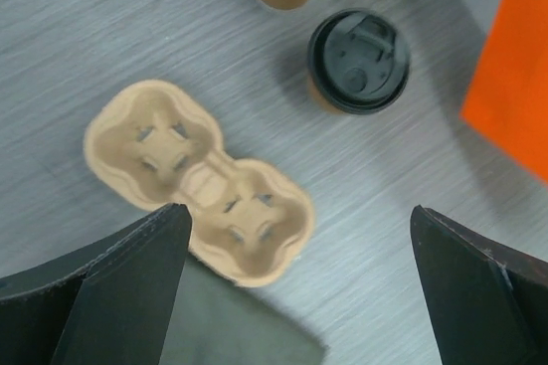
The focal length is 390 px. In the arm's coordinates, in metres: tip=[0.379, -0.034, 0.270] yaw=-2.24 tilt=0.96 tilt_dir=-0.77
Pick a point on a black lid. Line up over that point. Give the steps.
Black lid: at (359, 55)
Spot straight below the gripper: (266, 202)
Error right in the image ~ 0.069 m
Error up in the image ~ 0.121 m
Image right, in the arm's axes = (cos(yaw), sin(yaw)) = (cos(-2.24), sin(-2.24)) = (-0.620, -0.784)
Image up, in the arm's axes = (-sin(yaw), cos(yaw)) = (0.784, -0.620)
Move = error right * image right + error up * image up = 0.069 * (-0.620, -0.784) + 0.121 * (0.784, -0.620) = (0.052, -0.129) m
Goal = tip + move = (0.379, -0.034) + (0.052, -0.129) = (0.431, -0.163) m
Length of the move = sqrt(0.052**2 + (-0.129)**2) = 0.139 m
Already lined up (within 0.02 m)? 0.139 >= 0.02, so no
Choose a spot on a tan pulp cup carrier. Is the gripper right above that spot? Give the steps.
Tan pulp cup carrier: at (153, 144)
Spot straight below the gripper: (266, 202)
Error right in the image ~ -0.112 m
Error up in the image ~ 0.057 m
Image right, in the arm's axes = (cos(yaw), sin(yaw)) = (cos(-2.24), sin(-2.24)) = (-0.620, -0.784)
Image up, in the arm's axes = (-sin(yaw), cos(yaw)) = (0.784, -0.620)
Move = error right * image right + error up * image up = -0.112 * (-0.620, -0.784) + 0.057 * (0.784, -0.620) = (0.114, 0.052) m
Goal = tip + move = (0.379, -0.034) + (0.114, 0.052) = (0.493, 0.018) m
Length of the move = sqrt(0.114**2 + 0.052**2) = 0.125 m
Lined up (within 0.02 m)? 0.125 >= 0.02, so no
